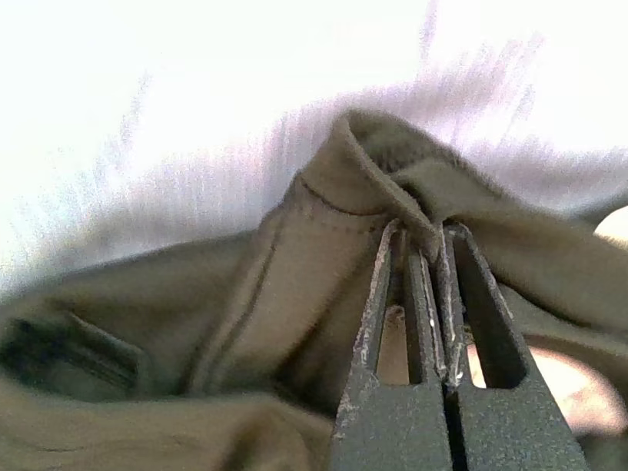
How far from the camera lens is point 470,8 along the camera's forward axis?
0.435ft

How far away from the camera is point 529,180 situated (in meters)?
0.153

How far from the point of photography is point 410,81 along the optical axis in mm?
143

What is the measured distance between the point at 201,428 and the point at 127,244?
2.49 inches

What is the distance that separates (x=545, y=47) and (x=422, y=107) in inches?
1.56

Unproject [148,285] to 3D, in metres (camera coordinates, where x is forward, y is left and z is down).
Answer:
(0.160, 0.050, 0.015)

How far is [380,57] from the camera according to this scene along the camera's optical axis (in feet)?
0.461

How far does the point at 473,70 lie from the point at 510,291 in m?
0.068

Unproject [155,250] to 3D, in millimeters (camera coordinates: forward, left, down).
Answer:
(166, 50, 5)

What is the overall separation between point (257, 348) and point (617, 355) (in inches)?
4.47

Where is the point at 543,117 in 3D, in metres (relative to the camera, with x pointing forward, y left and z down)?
(0.143, -0.070, -0.036)

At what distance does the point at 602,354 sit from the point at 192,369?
0.132 metres

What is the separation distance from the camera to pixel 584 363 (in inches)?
6.02

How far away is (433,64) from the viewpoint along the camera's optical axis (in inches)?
5.52

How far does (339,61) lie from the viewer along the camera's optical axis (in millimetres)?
142

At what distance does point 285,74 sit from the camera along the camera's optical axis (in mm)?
146

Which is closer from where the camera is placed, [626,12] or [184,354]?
[626,12]

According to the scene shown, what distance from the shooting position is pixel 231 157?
15.9 cm

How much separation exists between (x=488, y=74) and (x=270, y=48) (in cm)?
6.4
